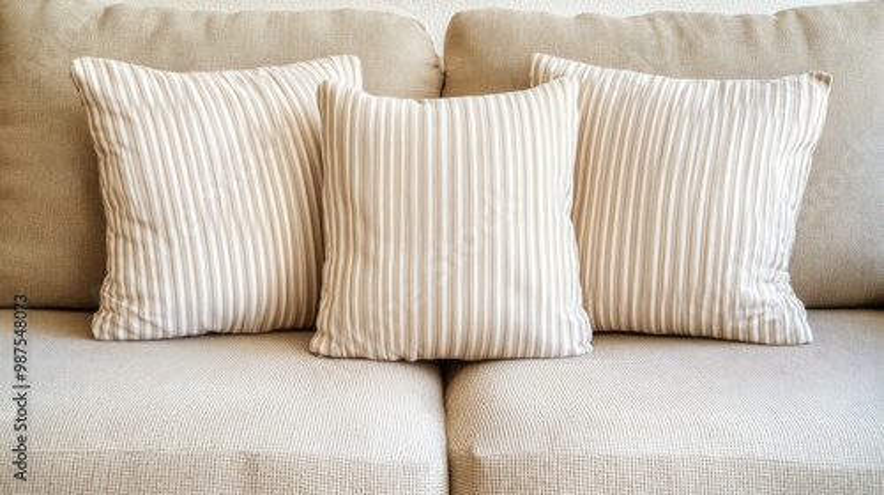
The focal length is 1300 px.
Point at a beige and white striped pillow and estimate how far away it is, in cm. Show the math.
Pixel: (692, 200)
Edge pixels: (667, 80), (723, 338)
Span in pixels = sqrt((723 - 667)^2 + (338 - 80)^2) = 264 px
Physical span ≈ 42.0 cm
Depth = focal length * physical span / span in pixels = 1300 * 42.0 / 264 = 206.8 cm
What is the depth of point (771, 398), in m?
1.860
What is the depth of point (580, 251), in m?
2.118
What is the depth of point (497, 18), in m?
2.292
